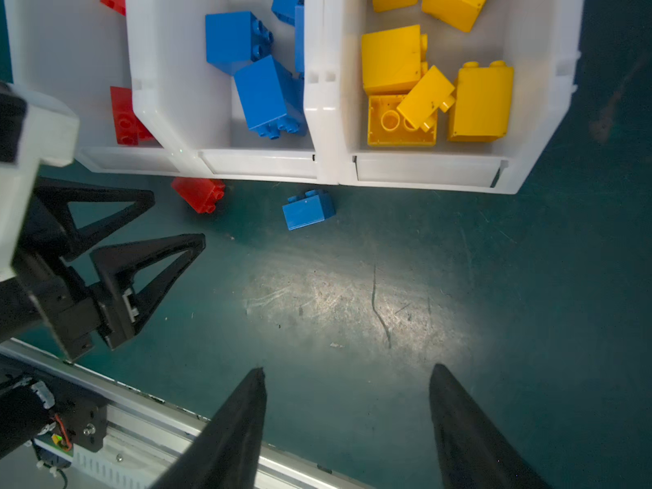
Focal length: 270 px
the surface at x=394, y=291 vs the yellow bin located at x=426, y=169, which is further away The surface at x=394, y=291 is deeper.
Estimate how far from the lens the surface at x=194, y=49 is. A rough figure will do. The surface at x=194, y=49 sits about 8 inches away.
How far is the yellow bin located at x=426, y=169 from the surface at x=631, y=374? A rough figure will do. Best guess: 8 inches.
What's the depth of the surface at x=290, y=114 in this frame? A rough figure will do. About 8 inches.
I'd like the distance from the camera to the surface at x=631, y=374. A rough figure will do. It's 8 inches away.
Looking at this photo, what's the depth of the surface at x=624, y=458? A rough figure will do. Roughly 8 inches.
